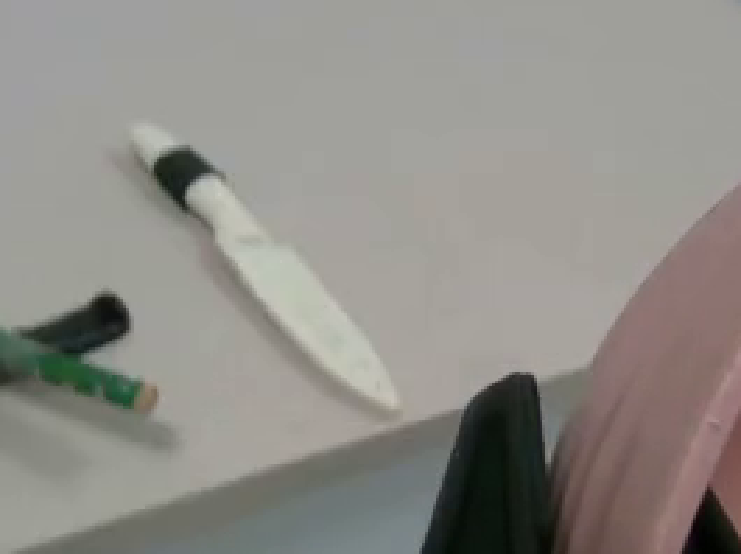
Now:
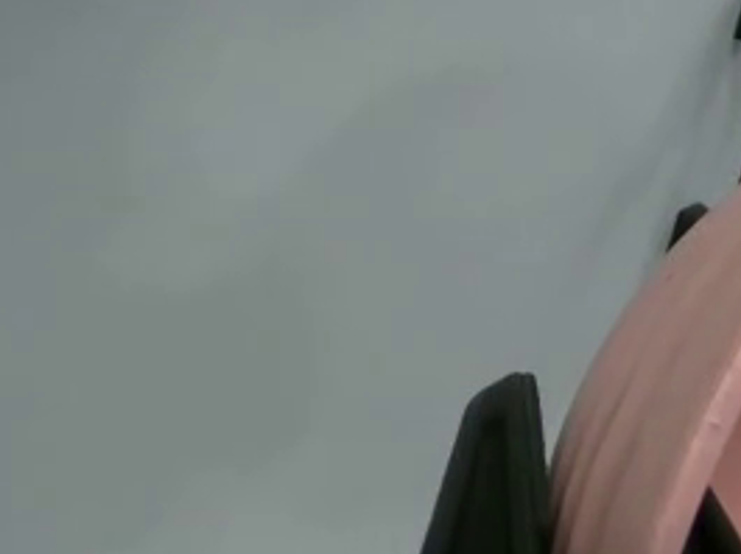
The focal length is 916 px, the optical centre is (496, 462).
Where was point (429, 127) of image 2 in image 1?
out of view
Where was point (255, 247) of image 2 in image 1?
out of view
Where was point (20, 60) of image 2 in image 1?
out of view
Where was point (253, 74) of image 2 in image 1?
out of view
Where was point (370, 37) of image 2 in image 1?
out of view
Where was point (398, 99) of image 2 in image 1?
out of view
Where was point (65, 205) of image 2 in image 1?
out of view
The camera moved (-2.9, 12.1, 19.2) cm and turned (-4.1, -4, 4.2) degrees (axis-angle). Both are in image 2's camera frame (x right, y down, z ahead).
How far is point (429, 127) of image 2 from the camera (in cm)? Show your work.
In image 1: out of view, so can't triangulate
Depth by eye ≈ 22.6 cm
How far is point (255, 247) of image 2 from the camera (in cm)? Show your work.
In image 1: out of view, so can't triangulate
Depth by eye ≈ 21.9 cm
